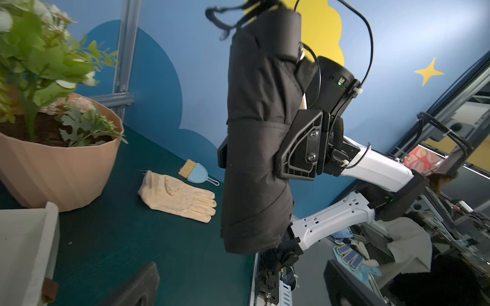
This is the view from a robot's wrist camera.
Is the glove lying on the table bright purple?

No, the glove is cream-colored.

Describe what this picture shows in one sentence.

A white and black robot arm holds up a folded black umbrella over a dark green table with a potted plant, a cream glove and a small brush, in front of a blue wall with yellow shapes.

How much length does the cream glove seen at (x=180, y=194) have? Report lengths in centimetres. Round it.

23

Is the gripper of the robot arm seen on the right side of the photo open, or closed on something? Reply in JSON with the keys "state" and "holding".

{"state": "closed", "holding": "a folded black umbrella"}

